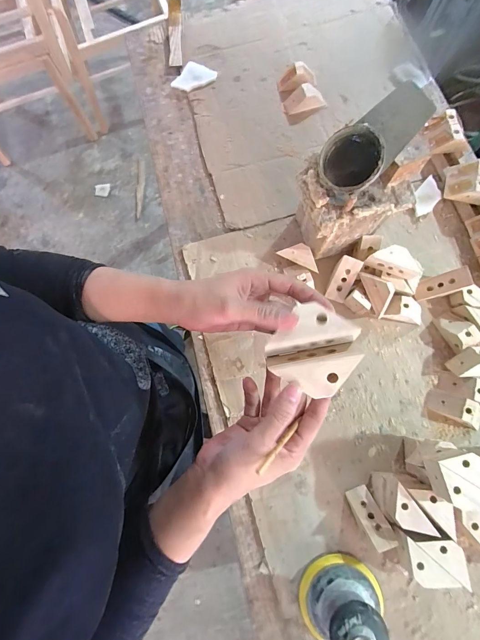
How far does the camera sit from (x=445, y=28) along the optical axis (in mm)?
1638

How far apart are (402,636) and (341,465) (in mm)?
242

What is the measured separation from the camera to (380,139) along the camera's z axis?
409 millimetres

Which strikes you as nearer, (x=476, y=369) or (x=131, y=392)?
(x=131, y=392)

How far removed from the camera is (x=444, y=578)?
44.5 cm

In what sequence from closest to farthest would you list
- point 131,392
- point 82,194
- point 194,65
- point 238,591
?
point 131,392
point 194,65
point 238,591
point 82,194

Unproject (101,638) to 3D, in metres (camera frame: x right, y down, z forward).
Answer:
(-0.119, 0.267, 0.266)

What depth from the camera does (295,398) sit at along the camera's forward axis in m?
0.280

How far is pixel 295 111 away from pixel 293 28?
0.242 meters

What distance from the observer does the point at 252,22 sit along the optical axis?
72.6cm

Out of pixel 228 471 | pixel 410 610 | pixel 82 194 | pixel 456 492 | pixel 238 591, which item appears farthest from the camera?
pixel 82 194

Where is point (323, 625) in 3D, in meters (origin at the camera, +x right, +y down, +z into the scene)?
(0.112, 0.423, 0.462)

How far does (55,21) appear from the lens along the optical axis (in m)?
1.322

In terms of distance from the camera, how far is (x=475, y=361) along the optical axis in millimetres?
538

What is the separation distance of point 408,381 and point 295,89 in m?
0.639

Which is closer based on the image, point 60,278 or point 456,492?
point 60,278

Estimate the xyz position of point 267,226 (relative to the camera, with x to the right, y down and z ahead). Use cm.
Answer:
(5.0, -18.9, 62.1)

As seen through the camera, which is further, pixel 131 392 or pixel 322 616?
pixel 322 616

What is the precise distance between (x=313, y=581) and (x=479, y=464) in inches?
11.27

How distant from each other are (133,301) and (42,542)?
8.22 inches

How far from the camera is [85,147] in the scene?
5.177 feet

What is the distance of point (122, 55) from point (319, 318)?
2194 millimetres

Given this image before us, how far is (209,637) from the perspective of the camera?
1199mm
